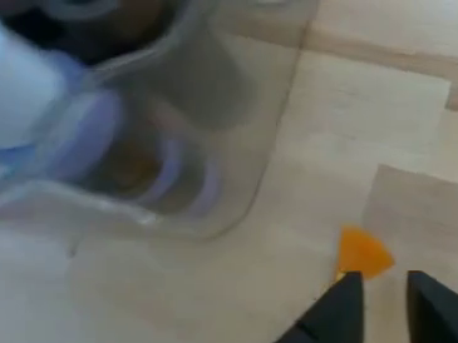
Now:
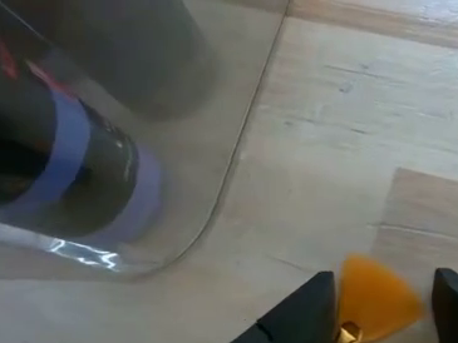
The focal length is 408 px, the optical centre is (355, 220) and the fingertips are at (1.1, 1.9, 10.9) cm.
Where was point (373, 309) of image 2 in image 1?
[362, 261]
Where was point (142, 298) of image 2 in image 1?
[208, 253]
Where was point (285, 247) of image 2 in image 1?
[301, 219]
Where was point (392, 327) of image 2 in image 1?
[374, 271]
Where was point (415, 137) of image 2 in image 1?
[392, 141]
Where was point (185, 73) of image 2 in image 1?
[232, 96]
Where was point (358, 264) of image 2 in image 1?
[352, 233]
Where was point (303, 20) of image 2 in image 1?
[314, 52]
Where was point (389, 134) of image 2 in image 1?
[373, 139]
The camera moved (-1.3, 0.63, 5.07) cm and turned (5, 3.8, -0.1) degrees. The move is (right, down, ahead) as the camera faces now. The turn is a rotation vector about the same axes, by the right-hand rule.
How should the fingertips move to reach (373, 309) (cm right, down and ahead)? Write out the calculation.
In image 1: (362, 261)
Lens distortion: small
Corrected for the turn = (362, 261) rotated by (-5, -3.8, 0.1) degrees = (335, 297)
Shift in x = 335 - 373 = -38 px
Pixels from centre = 335 - 355 = -20 px
Depth = (focal length · move right - pixels from centre · move ahead) / shift = (408 · (-1.3) - (-20) · 5.07) / (-38) = (-530.4 - (-101.4)) / (-38) = -429 / (-38) = 11.3 cm
Right of the camera = (x - centre x) · depth / focal length = (373 - 355) · 11.3 / 408 = 0.5 cm
Down from the camera = (y - centre y) · depth / focal length = (309 - 220) · 11.3 / 408 = 2.5 cm
Offset = (right, down, depth) - fingertips = (0.5, 2.5, 11.3) - (1.1, 1.9, 10.9) = (-0.6, 0.6, 0.4) cm
Would the fingertips close on that exact spot? yes
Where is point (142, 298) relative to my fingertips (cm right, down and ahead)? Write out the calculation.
In image 1: (208, 253)
Lens distortion: small
Corrected for the turn = (208, 253) rotated by (-5, -3.8, 0.1) degrees = (175, 290)
Shift in x = 175 - 142 = 33 px
Pixels from centre = 175 - 355 = -180 px
Depth = (focal length · move right - pixels from centre · move ahead) / shift = (408 · (-1.3) - (-180) · 5.07) / 33 = (-530.4 - (-912.6)) / 33 = 382.2 / 33 = 11.6 cm
Right of the camera = (x - centre x) · depth / focal length = (142 - 355) · 11.6 / 408 = -6.1 cm
Down from the camera = (y - centre y) · depth / focal length = (298 - 220) · 11.6 / 408 = 2.2 cm
Offset = (right, down, depth) - fingertips = (-6.1, 2.2, 11.6) - (1.1, 1.9, 10.9) = (-7.2, 0.3, 0.7) cm
Would the fingertips close on that exact spot? no
